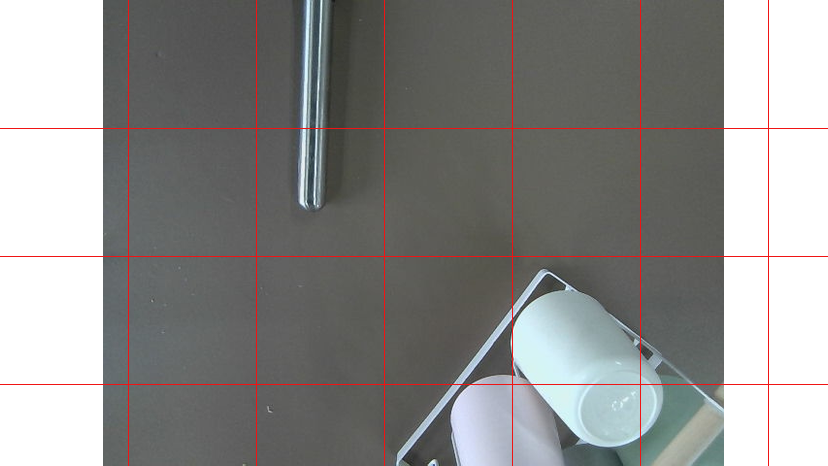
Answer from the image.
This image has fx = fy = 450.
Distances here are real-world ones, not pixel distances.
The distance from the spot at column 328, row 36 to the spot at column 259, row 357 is 294 millimetres.
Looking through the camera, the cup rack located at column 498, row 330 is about 411 millimetres away.
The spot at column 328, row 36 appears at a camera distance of 375 millimetres.
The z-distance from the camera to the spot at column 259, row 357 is 423 millimetres.
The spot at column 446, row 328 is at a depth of 416 millimetres.
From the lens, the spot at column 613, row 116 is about 388 millimetres away.
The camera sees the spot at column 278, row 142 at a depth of 398 millimetres.
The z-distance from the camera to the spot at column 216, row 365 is 425 millimetres.
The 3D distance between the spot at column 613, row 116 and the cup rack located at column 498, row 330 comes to 213 millimetres.
